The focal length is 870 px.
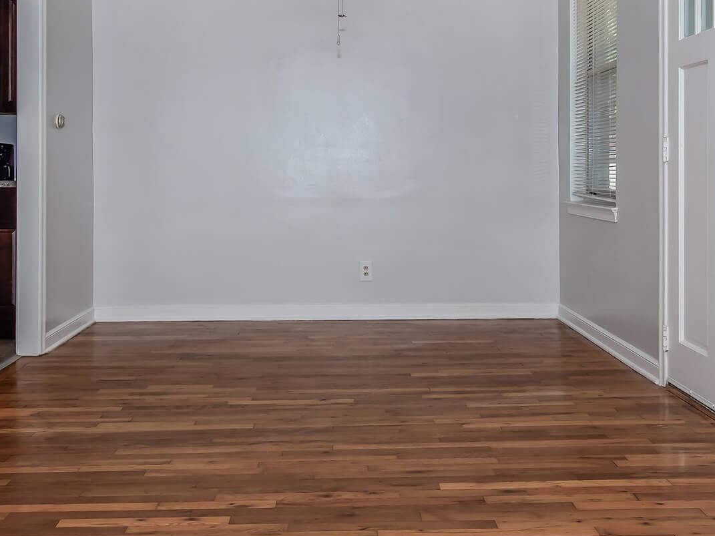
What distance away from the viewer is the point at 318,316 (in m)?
6.09

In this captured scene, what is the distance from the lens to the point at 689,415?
149 inches

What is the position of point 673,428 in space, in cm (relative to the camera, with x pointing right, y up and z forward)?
(125, -63, 361)

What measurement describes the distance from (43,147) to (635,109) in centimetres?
323

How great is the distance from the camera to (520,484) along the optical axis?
3.00 m

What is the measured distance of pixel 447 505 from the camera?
9.29 ft

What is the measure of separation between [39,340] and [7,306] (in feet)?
2.35

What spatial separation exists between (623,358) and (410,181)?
76.2 inches

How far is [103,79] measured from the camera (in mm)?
5853

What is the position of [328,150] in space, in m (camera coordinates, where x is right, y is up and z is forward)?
(-0.21, 0.82, 5.96)

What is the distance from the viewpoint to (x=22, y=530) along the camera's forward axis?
264 cm

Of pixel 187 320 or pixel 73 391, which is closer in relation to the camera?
pixel 73 391

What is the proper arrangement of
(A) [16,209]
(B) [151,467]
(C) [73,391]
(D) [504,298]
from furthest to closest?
1. (D) [504,298]
2. (A) [16,209]
3. (C) [73,391]
4. (B) [151,467]

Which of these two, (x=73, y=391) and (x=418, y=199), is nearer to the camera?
(x=73, y=391)

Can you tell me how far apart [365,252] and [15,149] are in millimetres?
2383

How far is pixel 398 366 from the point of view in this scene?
187 inches

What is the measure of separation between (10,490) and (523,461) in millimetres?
1761

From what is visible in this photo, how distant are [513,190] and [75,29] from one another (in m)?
3.11

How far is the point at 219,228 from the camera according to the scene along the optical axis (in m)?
6.00

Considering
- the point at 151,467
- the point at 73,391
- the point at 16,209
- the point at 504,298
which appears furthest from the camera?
the point at 504,298

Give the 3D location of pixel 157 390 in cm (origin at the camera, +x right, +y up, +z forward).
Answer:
(-96, -57, 428)

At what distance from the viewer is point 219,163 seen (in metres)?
5.94

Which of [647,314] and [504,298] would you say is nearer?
[647,314]
